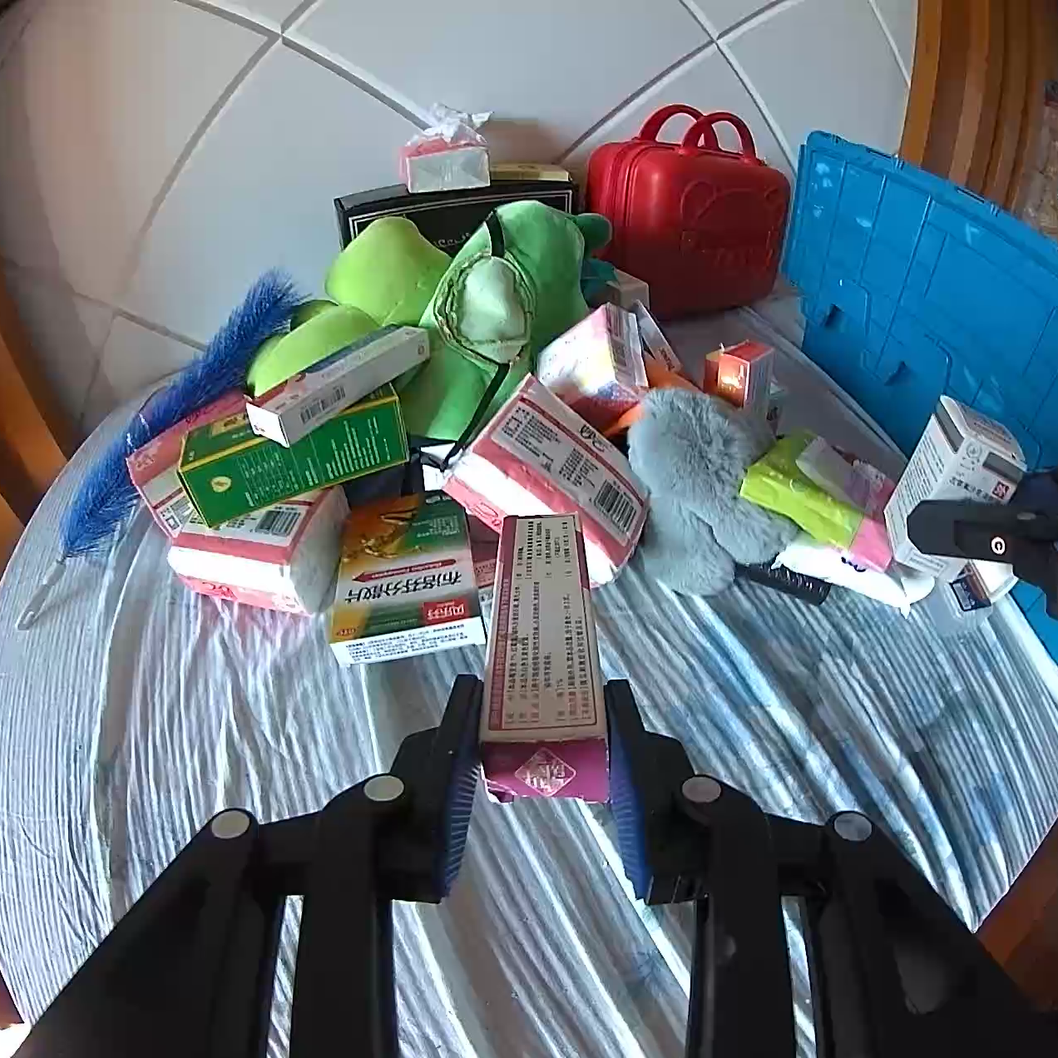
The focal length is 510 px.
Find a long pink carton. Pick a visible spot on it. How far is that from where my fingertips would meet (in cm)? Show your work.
Where the fingertips would meet: pixel (536, 696), depth ≈ 13.1 cm
Long pink carton: pixel (545, 625), depth ≈ 13.3 cm
Ahead = object depth - fingertip depth = 13.3 - 13.1 = 0.2 cm
Right of the fingertips ≈ 0.2 cm
Down from the fingertips ≈ -1.9 cm
Straight-line distance = √(ahead² + right² + down²) = √(0.2² + 0.2² + (-1.9)²) = 1.9 cm
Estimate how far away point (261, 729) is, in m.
0.28
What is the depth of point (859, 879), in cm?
5.1
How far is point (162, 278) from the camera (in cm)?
46.5
